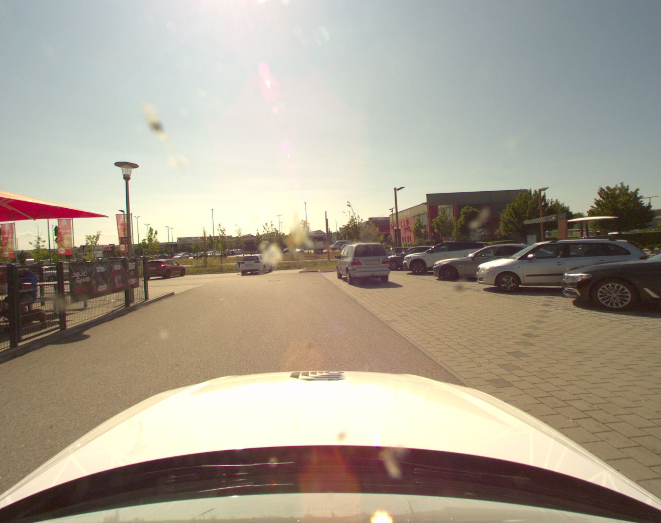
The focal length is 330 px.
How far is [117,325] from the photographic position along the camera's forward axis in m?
6.75

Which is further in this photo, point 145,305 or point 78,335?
point 145,305

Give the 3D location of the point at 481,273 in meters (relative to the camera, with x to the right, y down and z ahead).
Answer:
(4.76, 0.35, 10.73)

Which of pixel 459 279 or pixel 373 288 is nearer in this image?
pixel 373 288

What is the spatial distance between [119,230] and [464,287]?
34.7 meters

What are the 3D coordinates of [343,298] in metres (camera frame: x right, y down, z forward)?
(0.36, 1.10, 10.13)

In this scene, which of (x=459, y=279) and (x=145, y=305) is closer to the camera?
(x=145, y=305)

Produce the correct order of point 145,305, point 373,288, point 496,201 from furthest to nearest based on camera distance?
point 496,201, point 373,288, point 145,305

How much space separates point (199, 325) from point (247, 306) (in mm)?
2181

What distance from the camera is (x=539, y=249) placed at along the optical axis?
9.88m

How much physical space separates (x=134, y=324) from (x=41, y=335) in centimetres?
154

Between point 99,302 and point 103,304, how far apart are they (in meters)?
0.60

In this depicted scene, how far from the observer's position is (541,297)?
9014 millimetres

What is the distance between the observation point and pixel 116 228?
33.1 metres

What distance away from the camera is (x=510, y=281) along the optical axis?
33.3 feet

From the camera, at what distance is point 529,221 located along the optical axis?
90.6ft

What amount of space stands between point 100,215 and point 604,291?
12606 mm

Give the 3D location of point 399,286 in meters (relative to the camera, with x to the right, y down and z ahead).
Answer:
(2.60, 0.91, 12.82)

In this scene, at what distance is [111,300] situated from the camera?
31.4ft

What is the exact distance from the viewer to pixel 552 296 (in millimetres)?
9119

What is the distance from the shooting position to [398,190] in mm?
26117

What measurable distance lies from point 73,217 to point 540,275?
44.2ft

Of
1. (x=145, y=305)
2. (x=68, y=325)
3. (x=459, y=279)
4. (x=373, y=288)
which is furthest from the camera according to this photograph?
(x=459, y=279)
